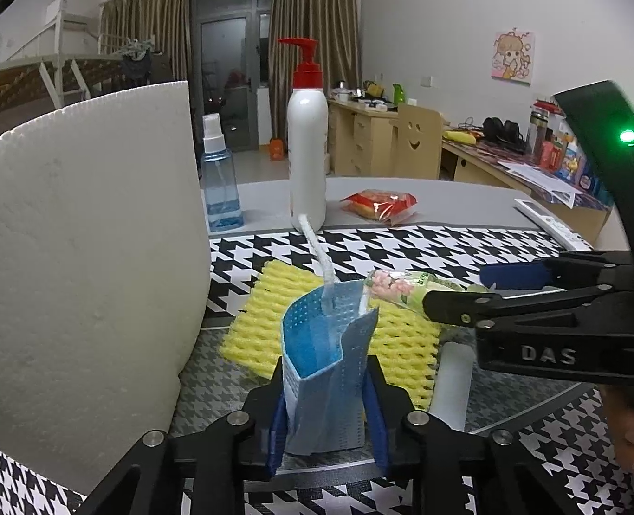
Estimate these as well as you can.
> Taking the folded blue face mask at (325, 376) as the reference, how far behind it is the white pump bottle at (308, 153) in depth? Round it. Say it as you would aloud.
seventeen centimetres
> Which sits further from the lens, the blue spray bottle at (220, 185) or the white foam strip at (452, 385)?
the blue spray bottle
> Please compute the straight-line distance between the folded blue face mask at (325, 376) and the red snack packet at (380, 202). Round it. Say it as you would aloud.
twenty-six centimetres
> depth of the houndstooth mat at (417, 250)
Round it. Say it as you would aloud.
twenty-seven centimetres
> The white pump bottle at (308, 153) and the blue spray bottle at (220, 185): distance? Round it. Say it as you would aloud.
ten centimetres
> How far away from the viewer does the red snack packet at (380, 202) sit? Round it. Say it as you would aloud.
thirty-one centimetres
